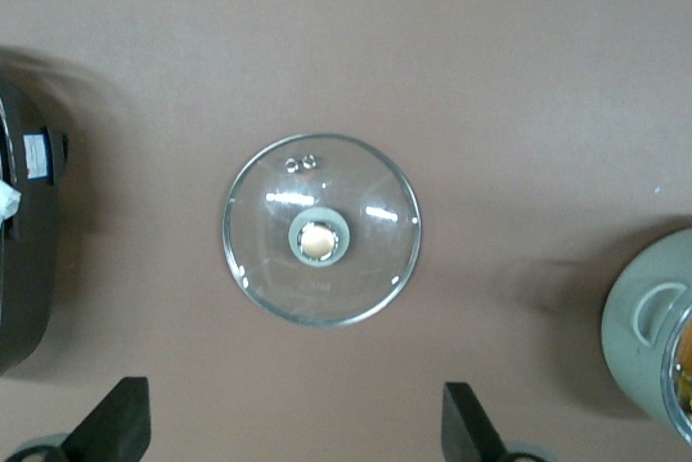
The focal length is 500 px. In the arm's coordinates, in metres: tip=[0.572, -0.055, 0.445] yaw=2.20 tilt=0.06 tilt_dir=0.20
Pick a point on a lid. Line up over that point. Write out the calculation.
Lid: at (322, 220)
Where the gripper would land: (327, 226)
Offset right in the picture: about -0.007 m
Offset up in the picture: about 0.006 m
Picture right, in the arm's axes = (cos(yaw), sin(yaw)) = (cos(2.20), sin(2.20)) = (-0.589, 0.808)
Picture up, in the arm's axes = (-sin(yaw), cos(yaw)) = (-0.808, -0.589)
Move = offset right * picture right + offset up * picture up = -0.007 * (-0.589, 0.808) + 0.006 * (-0.808, -0.589) = (-0.001, -0.009) m
New position = tip + move = (0.572, -0.055) + (-0.001, -0.009) = (0.571, -0.064) m
Length of the move = sqrt((-0.001)^2 + (-0.009)^2) = 0.009 m
Lined up to begin with (within 0.02 m)? 0.009 < 0.02, so yes
